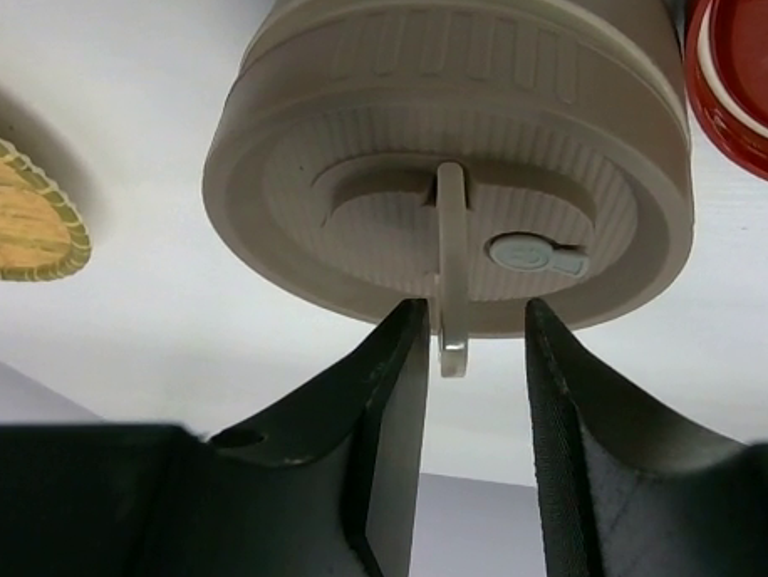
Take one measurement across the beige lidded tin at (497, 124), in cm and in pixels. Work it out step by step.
True size ≈ 10.2 cm
Endpoints: (249, 42), (692, 189)
Size in the image = sqrt((692 - 249)^2 + (189 - 42)^2) = 467 px
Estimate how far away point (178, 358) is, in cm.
47.5
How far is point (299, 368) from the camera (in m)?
0.45
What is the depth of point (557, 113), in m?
0.12
